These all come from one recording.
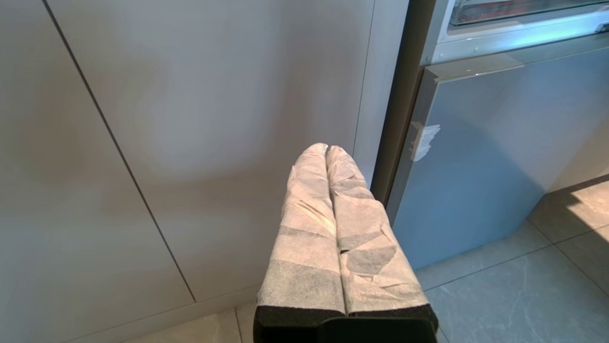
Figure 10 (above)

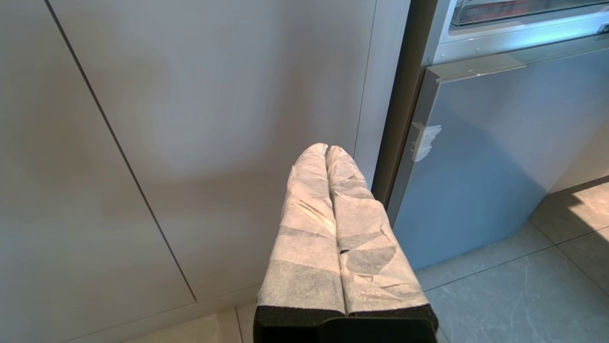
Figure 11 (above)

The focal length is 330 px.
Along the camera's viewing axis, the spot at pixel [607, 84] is 0.811 meters out.
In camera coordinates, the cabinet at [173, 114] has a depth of 0.538 meters.
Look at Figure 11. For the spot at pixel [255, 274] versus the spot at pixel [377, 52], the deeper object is the spot at pixel [255, 274].
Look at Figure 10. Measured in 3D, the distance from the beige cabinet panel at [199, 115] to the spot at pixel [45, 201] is 0.303 meters.
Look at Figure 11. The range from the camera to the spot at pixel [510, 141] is 0.826 meters.
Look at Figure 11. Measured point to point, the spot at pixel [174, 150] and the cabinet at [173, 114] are 0.074 meters apart.
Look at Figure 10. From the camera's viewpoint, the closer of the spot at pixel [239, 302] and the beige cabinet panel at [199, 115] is the beige cabinet panel at [199, 115].
